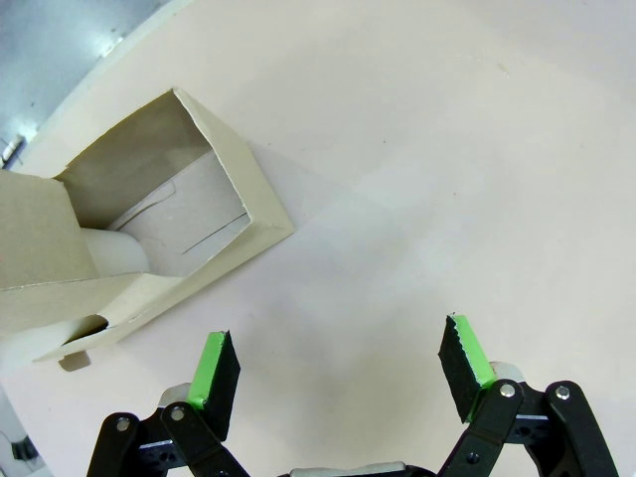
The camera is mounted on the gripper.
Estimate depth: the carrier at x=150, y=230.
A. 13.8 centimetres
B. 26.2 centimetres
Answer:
B. 26.2 centimetres
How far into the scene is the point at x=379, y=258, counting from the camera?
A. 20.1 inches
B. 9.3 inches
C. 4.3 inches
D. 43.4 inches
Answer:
B. 9.3 inches
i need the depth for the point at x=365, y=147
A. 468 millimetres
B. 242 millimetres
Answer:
B. 242 millimetres
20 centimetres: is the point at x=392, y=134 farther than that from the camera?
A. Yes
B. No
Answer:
A. Yes
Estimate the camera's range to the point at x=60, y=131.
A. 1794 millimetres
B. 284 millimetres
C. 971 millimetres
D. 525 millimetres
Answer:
B. 284 millimetres
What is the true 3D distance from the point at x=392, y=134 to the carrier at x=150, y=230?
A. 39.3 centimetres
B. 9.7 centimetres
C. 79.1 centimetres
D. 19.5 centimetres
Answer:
D. 19.5 centimetres
